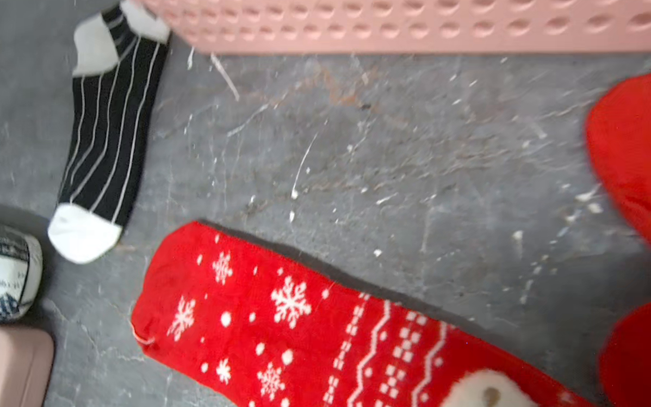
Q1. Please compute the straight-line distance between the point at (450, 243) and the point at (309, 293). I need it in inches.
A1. They're about 2.8 inches apart.

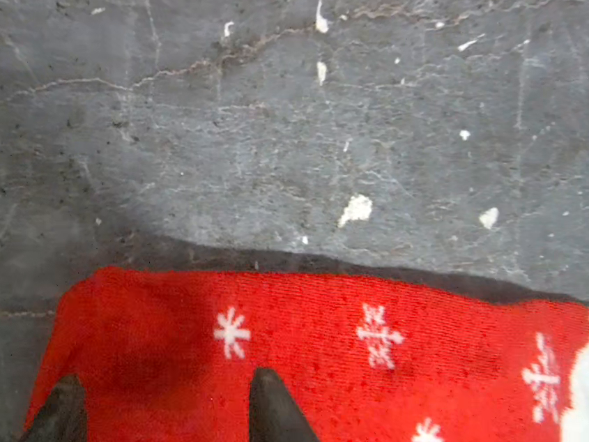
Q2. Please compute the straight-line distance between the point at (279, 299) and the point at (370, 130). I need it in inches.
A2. They're about 2.1 inches apart.

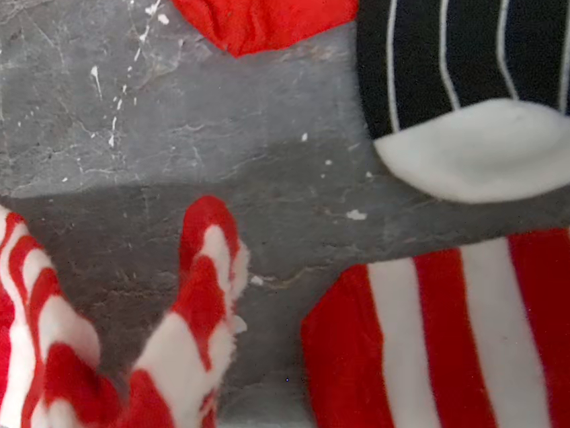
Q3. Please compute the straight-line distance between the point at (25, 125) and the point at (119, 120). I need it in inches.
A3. They're about 1.6 inches apart.

